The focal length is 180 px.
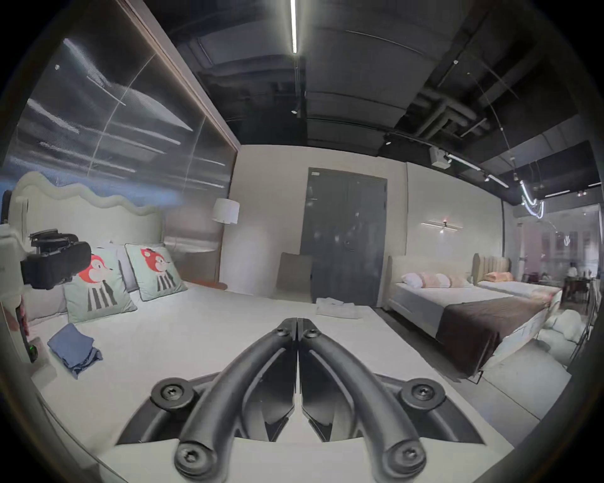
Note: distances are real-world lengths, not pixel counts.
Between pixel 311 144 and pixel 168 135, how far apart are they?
2366mm

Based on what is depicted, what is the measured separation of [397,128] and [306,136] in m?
1.95

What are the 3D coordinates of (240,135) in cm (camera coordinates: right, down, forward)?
(-123.9, -214.9, 304.0)

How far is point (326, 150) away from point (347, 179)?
0.68 meters

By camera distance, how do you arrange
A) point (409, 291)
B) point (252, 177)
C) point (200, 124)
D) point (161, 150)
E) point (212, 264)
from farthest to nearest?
point (252, 177) → point (212, 264) → point (409, 291) → point (200, 124) → point (161, 150)

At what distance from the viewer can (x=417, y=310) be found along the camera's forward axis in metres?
1.82

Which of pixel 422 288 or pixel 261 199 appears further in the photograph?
pixel 261 199

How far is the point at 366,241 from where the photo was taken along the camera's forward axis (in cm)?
293.0

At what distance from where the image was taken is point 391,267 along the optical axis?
107.07 inches

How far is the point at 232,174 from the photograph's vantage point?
2.98 metres

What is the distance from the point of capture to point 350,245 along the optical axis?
2.93 metres

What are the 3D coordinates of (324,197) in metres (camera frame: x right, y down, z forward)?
(0.381, -0.762, 2.959)

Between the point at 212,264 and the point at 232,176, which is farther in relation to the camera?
the point at 232,176

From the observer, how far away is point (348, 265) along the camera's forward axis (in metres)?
2.92

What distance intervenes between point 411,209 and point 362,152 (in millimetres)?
1391

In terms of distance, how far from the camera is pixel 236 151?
117.48 inches

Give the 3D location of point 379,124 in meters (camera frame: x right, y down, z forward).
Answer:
(1.135, -1.723, 2.097)

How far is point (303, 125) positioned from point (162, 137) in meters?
2.57

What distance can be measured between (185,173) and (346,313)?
220.3 cm

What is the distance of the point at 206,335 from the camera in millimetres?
637

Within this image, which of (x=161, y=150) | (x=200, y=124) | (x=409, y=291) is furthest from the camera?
(x=409, y=291)

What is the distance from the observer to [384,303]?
2785 millimetres

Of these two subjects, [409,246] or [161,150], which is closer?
[161,150]
